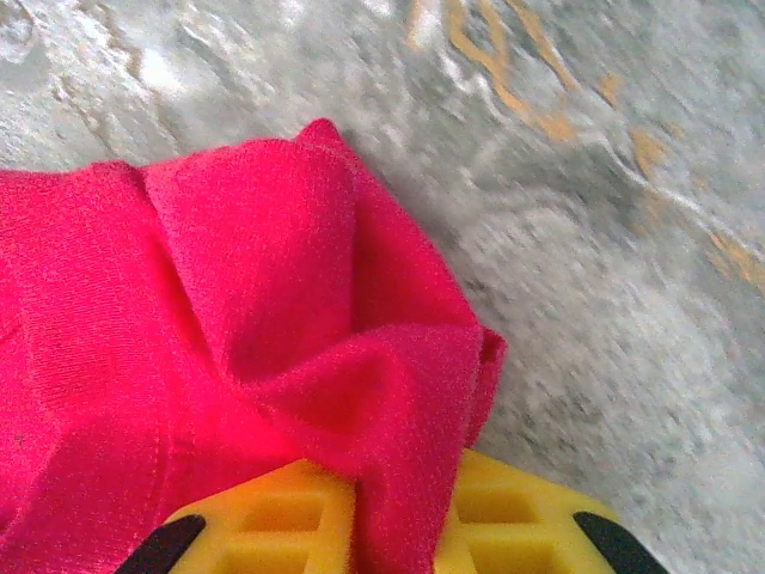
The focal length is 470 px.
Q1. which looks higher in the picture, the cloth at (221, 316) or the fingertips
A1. The cloth at (221, 316).

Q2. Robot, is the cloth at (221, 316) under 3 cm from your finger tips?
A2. No.

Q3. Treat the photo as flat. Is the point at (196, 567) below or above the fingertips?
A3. Below.

